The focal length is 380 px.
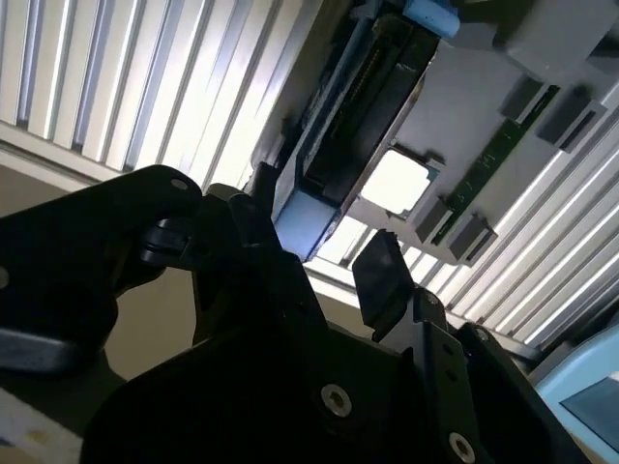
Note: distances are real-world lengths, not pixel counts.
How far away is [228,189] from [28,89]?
252 mm

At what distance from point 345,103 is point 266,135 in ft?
0.520

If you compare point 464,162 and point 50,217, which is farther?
point 464,162

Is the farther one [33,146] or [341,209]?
[33,146]

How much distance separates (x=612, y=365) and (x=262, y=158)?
1.220 ft

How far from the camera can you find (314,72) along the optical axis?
259mm

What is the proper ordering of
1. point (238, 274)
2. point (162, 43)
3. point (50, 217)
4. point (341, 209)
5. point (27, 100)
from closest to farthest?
1. point (50, 217)
2. point (238, 274)
3. point (341, 209)
4. point (162, 43)
5. point (27, 100)

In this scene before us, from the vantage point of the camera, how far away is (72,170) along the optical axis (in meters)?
0.313

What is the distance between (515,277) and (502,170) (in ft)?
0.387

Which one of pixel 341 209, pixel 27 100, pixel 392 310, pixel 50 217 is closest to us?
pixel 50 217

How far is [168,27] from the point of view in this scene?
0.836 feet

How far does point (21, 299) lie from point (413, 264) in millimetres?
320

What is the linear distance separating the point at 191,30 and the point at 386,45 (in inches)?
7.27

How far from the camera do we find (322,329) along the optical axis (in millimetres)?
80

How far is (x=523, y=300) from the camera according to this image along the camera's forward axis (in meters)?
0.367

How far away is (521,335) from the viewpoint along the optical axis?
15.33 inches

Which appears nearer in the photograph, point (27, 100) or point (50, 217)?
point (50, 217)

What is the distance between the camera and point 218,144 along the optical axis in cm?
29.5

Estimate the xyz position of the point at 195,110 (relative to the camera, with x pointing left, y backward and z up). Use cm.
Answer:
(8.3, -28.3, 8.8)

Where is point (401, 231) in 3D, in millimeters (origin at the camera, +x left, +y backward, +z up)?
(-78, -318, -1)

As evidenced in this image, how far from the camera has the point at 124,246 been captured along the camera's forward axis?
0.279ft

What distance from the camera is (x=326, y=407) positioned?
63 mm

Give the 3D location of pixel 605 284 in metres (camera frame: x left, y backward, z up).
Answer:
(-0.281, -0.357, -0.051)
